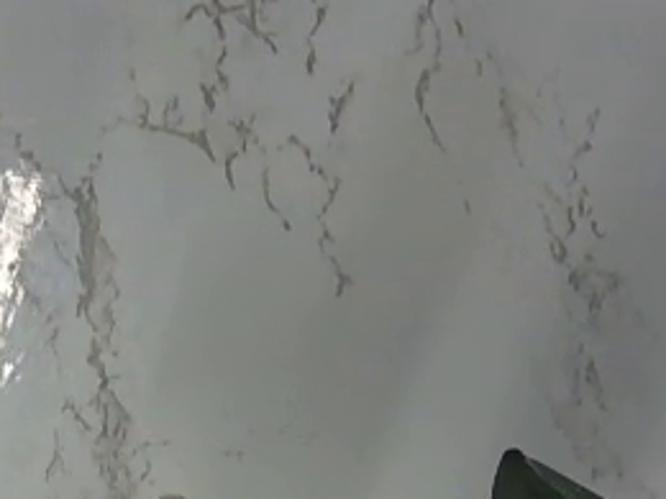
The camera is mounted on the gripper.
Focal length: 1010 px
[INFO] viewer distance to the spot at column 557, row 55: 19.4cm
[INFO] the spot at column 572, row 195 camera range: 19.6cm
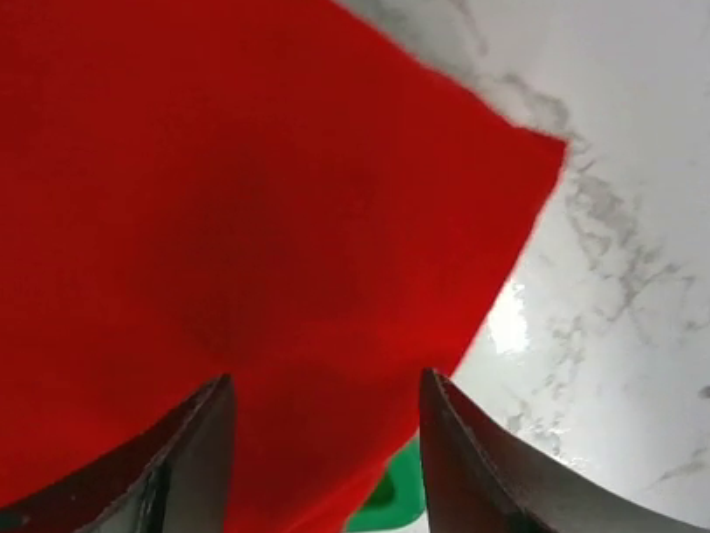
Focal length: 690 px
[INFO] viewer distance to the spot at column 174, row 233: 15.8cm
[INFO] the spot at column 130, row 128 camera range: 15.1cm
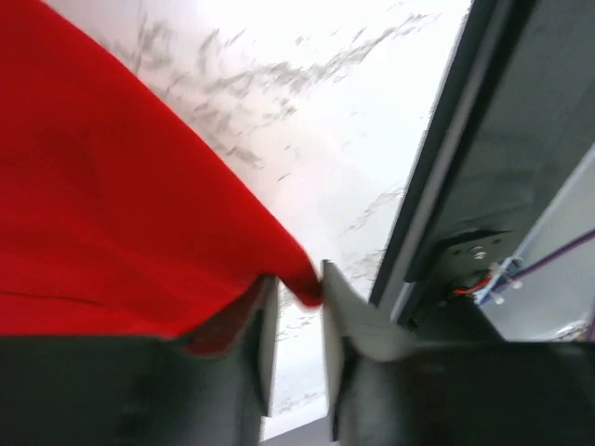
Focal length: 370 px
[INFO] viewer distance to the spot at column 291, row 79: 14.6cm
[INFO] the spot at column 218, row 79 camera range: 13.6cm
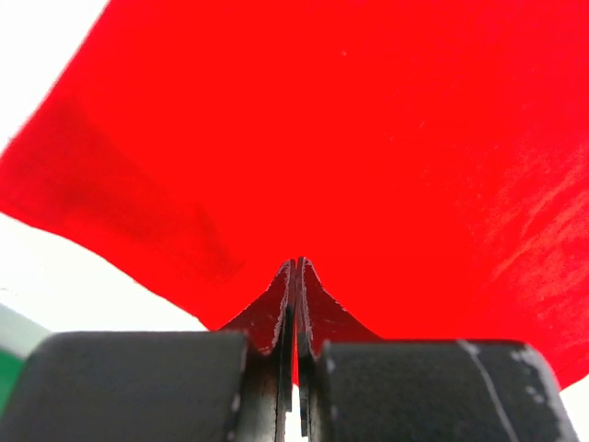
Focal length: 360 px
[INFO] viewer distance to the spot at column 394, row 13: 15.6cm
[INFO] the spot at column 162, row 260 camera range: 17.9cm
